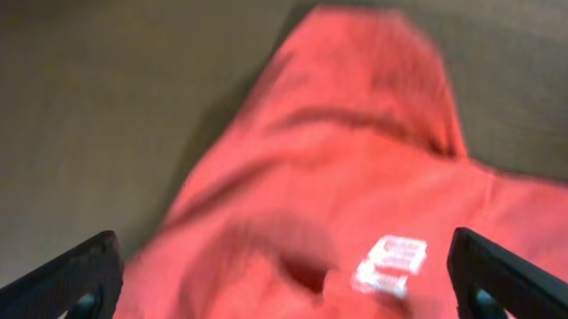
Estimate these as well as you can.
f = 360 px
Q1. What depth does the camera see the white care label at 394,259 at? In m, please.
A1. 0.28 metres

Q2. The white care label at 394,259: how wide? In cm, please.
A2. 4 centimetres

